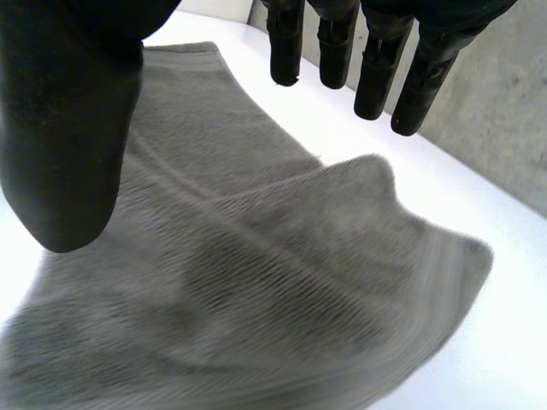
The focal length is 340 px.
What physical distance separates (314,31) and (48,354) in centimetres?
82.2

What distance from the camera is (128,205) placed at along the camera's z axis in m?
0.302

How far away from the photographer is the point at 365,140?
543 millimetres

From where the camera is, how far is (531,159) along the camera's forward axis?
0.547m

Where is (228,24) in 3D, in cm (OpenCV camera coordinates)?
(-10.7, -45.4, 85.4)

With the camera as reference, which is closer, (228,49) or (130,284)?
(130,284)

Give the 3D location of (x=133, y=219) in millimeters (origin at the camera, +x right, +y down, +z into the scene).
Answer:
(-119, 15, 292)

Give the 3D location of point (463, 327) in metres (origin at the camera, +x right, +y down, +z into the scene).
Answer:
(0.176, 0.115, 0.304)

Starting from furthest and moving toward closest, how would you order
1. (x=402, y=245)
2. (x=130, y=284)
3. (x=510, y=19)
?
(x=510, y=19)
(x=402, y=245)
(x=130, y=284)

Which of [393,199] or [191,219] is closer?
[191,219]

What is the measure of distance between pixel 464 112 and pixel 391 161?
0.212 m

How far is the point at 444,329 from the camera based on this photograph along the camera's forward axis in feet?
0.973

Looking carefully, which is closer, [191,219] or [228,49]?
[191,219]

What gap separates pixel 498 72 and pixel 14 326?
70.5cm

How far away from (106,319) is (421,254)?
1.016 ft

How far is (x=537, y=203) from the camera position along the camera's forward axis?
55.2cm

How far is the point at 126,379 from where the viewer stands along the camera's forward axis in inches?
7.72

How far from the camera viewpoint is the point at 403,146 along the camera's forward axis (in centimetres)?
58.4

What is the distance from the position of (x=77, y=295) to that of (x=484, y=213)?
1.695ft

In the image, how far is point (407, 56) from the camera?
660mm

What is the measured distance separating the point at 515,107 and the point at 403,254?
0.389 meters

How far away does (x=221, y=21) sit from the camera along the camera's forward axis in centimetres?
85.5

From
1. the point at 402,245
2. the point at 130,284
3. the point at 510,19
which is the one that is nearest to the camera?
the point at 130,284
